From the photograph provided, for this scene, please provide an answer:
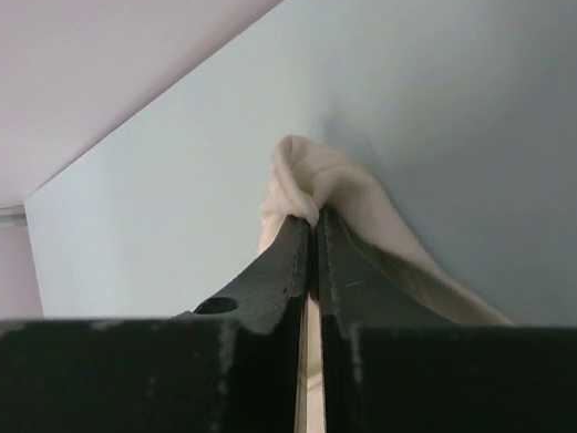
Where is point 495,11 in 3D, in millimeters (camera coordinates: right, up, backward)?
(60, 60, -122)

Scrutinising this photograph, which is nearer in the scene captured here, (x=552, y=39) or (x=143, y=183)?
(x=552, y=39)

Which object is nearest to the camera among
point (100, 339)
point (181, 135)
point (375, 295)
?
point (100, 339)

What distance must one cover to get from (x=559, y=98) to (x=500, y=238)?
0.041m

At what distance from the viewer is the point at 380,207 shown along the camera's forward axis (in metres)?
0.146

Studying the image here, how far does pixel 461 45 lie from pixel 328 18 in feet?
0.196

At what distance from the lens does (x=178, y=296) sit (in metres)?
0.283

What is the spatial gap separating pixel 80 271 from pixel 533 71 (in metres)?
0.446

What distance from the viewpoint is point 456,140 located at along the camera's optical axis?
5.23 inches

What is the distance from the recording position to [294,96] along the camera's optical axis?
7.47 inches

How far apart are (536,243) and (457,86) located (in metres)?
0.053

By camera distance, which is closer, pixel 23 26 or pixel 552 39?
pixel 552 39

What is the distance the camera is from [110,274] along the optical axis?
0.379 meters

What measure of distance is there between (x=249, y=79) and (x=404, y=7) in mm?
87

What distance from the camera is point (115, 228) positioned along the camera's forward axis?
0.363 metres

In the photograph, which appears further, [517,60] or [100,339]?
[517,60]

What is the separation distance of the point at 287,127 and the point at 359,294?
12.7cm

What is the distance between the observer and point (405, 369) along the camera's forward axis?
0.108 ft

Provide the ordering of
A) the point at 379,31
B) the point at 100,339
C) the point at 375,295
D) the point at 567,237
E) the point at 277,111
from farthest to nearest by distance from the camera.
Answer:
1. the point at 277,111
2. the point at 379,31
3. the point at 567,237
4. the point at 375,295
5. the point at 100,339

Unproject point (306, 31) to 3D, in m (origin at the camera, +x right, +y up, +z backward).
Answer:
(0.007, 0.076, -0.179)

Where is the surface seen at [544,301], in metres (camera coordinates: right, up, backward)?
(0.070, -0.023, -0.114)

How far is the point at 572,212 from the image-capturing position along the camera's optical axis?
10.8cm

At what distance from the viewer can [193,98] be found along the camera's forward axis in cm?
24.8
